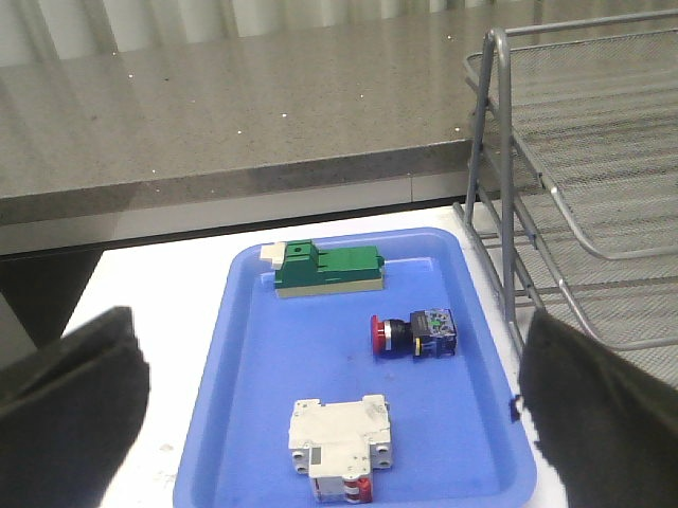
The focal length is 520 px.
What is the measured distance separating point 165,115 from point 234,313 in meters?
0.417

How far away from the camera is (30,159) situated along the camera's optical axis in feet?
2.386

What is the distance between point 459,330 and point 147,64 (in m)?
0.855

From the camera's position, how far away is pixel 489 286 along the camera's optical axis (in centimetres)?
55.0

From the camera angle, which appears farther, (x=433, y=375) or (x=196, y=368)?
(x=196, y=368)

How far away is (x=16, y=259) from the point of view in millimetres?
701

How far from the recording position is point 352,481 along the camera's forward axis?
1.187 feet

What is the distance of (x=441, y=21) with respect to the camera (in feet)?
3.486

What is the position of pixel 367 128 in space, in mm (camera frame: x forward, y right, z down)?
(689, 36, -135)

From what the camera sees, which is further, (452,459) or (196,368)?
(196,368)

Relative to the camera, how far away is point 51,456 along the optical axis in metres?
0.070

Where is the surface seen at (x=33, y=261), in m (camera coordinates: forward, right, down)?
(0.704, -0.412, 0.042)

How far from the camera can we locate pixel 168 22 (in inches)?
44.08

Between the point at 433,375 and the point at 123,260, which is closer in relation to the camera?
the point at 433,375

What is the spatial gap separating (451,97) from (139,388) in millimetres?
711

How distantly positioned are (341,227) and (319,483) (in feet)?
1.168

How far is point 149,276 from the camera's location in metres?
0.635

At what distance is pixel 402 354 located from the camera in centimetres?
49.0

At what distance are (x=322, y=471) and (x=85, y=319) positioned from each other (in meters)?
0.356

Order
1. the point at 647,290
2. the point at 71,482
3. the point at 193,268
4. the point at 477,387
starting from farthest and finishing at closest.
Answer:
the point at 193,268 → the point at 647,290 → the point at 477,387 → the point at 71,482

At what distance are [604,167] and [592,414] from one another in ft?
1.328

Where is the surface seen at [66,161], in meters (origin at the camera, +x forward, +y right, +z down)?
(0.711, -0.371, -0.094)

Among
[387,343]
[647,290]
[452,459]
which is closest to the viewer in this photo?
[452,459]
